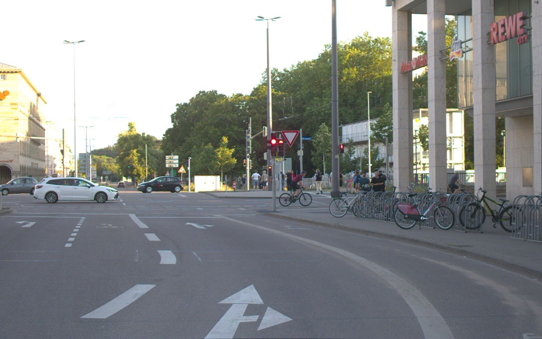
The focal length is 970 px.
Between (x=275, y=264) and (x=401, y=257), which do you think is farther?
(x=401, y=257)

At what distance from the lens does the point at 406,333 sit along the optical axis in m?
8.72

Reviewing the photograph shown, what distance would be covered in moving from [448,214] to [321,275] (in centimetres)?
1341

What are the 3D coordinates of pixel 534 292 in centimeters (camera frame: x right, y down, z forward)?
(328, 155, 1196)

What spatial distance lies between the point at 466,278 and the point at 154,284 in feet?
14.4

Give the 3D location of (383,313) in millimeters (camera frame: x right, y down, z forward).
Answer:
(1170, 1493, 9900)

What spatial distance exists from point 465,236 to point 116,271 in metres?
10.8

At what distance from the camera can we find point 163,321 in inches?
362

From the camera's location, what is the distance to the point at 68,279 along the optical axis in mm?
12793

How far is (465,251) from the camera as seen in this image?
59.6 ft

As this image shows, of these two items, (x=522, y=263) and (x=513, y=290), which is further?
(x=522, y=263)

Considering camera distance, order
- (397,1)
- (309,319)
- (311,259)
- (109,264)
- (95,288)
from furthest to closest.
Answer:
(397,1), (311,259), (109,264), (95,288), (309,319)

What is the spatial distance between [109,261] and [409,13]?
31984 millimetres

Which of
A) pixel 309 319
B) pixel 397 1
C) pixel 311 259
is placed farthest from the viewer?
pixel 397 1

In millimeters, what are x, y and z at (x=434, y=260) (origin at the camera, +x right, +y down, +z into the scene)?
(2858, 1618, 16687)

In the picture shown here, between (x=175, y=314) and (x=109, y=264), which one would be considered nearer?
(x=175, y=314)

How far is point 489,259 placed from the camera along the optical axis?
1666 cm

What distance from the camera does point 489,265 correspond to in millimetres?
15888

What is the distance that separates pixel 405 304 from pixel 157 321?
294cm

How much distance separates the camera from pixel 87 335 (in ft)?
27.2

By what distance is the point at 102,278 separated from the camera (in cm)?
1295

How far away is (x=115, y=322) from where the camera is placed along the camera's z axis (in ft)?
30.0

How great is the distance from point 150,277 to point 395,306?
406 centimetres
